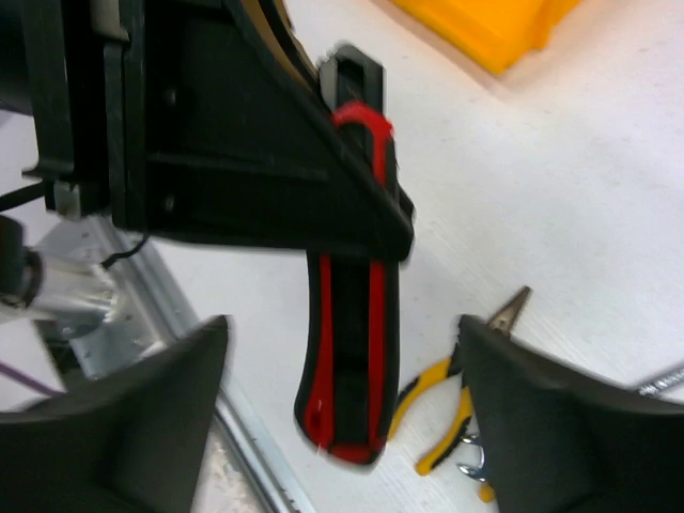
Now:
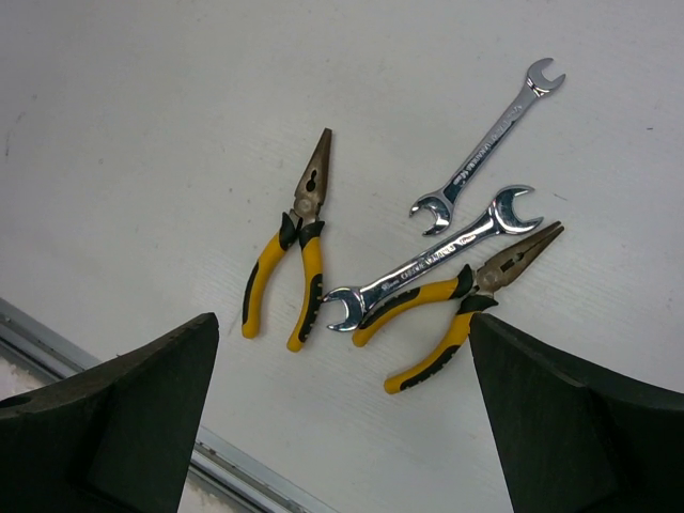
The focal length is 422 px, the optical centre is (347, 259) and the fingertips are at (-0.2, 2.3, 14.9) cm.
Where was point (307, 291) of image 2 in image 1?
[453, 427]
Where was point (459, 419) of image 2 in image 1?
out of view
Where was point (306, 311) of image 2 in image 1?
[446, 446]
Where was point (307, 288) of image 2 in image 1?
[455, 424]
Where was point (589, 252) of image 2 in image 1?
out of view
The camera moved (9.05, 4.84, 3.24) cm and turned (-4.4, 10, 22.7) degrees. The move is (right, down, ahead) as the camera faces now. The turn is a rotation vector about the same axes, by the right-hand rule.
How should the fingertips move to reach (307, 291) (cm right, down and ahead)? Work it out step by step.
Same point in image 1: (453, 427)
Lens distortion: small
Without the rotation = (453, 427) rotated by (4.4, -10, -22.7) degrees = (424, 349)
Disparity in x = 424 − 307 = 117 px
Pixels from centre = 424 − 347 = 77 px
Depth = (focal length × move right − pixels from centre × move ahead) ÷ disparity = (422 × 9.05 − 77 × 3.24) ÷ 117 = (3819.1 − 249.48) ÷ 117 = 3569.62 ÷ 117 = 30.5 cm
Right of the camera = (x − centre x) × depth ÷ focal length = (307 − 347) × 30.5 ÷ 422 = -2.9 cm
Down from the camera = (y − centre y) × depth ÷ focal length = (291 − 259) × 30.5 ÷ 422 = 2.3 cm
From the fingertips = (right, down, depth) − fingertips = (-2.9, 2.3, 30.5) − (-0.2, 2.3, 14.9) = (-2.7, 0.0, 15.6) cm
Would closing now pinch that exact spot? no
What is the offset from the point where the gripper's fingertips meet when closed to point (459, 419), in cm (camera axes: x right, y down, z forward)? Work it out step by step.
Same point in image 1: out of view, so can't triangulate
Depth by eye ≈ 28.9 cm
Right of the camera = (x − centre x) × depth ÷ focal length = (459 − 347) × 28.9 ÷ 422 = 7.7 cm
Down from the camera = (y − centre y) × depth ÷ focal length = (419 − 259) × 28.9 ÷ 422 = 11.0 cm
From the fingertips = (right, down, depth) − fingertips = (7.7, 11.0, 28.9) − (-0.2, 2.3, 14.9) = (7.9, 8.7, 14.0) cm
Would closing now pinch that exact spot? no
